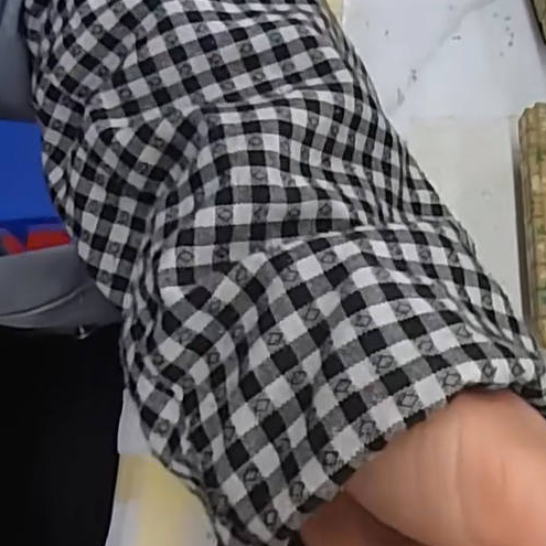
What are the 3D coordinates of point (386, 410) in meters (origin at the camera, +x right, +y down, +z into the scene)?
(0.023, 0.026, 0.138)

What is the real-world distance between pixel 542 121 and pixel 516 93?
43 millimetres

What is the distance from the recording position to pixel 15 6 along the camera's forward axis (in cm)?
24.7

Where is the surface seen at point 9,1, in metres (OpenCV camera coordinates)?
(-0.095, -0.099, 0.246)

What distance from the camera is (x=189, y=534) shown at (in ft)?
0.767

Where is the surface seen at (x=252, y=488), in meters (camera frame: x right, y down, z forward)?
(-0.004, 0.044, 0.155)

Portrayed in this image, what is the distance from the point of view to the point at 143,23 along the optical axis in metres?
0.208

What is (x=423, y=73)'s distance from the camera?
28.9 cm

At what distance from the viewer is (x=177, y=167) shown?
201 mm

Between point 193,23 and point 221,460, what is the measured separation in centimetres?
12.5

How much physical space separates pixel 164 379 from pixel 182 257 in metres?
0.030

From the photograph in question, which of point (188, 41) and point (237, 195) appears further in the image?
point (188, 41)

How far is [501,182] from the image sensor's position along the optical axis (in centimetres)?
26.8

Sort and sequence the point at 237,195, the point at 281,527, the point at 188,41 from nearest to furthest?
the point at 281,527 < the point at 237,195 < the point at 188,41

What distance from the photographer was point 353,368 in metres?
0.145

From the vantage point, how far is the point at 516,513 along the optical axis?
13.2 cm

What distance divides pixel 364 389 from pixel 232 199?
60 millimetres

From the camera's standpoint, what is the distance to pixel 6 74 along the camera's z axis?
0.272m

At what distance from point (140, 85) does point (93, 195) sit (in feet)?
0.122

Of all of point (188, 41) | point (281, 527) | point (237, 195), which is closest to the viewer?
point (281, 527)

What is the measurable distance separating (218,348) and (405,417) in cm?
5.2

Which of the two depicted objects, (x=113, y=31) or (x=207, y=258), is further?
(x=113, y=31)

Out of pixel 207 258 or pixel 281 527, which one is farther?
pixel 207 258
